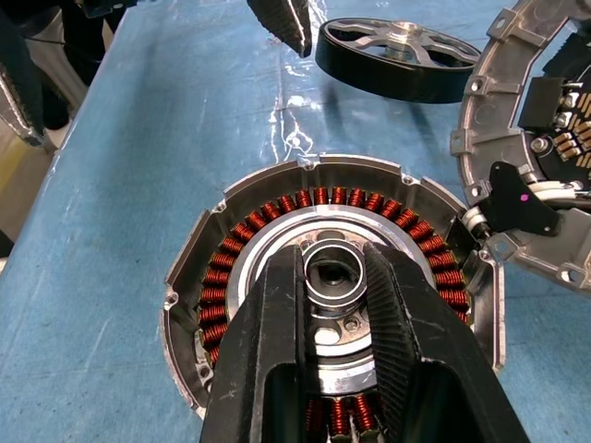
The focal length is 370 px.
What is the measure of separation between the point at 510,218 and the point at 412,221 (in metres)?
0.028

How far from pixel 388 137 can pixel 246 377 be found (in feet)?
0.469

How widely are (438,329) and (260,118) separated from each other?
0.154 meters

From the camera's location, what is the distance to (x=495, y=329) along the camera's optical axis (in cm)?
8.7

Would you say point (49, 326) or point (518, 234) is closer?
point (518, 234)

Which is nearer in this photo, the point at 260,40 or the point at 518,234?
the point at 518,234

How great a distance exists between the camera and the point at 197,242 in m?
0.115

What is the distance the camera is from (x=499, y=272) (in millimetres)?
95

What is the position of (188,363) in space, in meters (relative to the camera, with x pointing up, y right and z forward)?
(-0.038, -0.029, 0.102)

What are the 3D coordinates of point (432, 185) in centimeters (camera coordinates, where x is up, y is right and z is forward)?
(1.3, 4.4, 11.4)

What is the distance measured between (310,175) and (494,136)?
2.25 inches

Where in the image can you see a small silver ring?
(332, 278)

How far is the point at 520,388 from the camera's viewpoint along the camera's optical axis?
106mm

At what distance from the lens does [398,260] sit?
0.083 m

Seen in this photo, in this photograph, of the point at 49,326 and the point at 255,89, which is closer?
the point at 49,326

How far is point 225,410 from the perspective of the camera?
54 mm

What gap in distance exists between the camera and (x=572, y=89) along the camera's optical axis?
94 millimetres

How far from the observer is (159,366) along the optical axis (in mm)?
119
